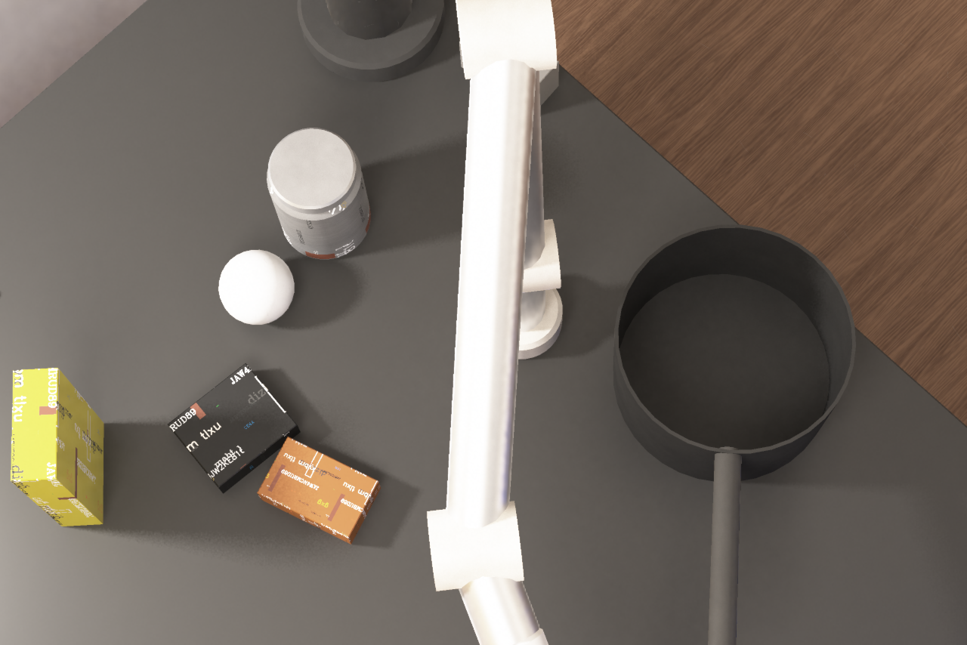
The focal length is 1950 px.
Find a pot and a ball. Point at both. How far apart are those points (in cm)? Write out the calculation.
Pot: at (730, 369), depth ≈ 172.4 cm
Ball: at (256, 287), depth ≈ 169.5 cm
Difference across the image ≈ 42.3 cm
Depth difference = 172.4 - 169.5 = 2.9 cm
Total distance = √(difference across the image² + depth difference²) = √(42.3² + 2.9²) = 42.4 cm
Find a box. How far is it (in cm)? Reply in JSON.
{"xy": [57, 447], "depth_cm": 154.2}
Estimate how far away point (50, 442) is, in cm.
154.3
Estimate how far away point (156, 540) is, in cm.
169.5
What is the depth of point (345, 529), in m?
1.66
